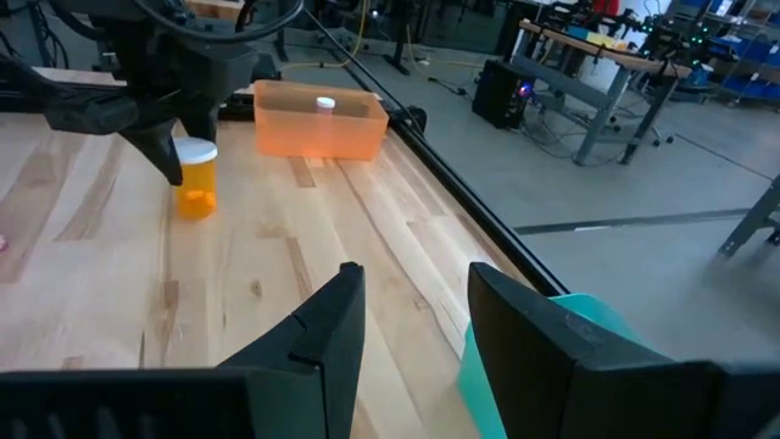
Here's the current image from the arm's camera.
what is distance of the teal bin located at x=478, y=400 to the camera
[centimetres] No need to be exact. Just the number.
27

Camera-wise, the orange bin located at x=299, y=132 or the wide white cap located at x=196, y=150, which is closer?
wide white cap

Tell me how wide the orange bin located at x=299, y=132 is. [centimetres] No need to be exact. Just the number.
18

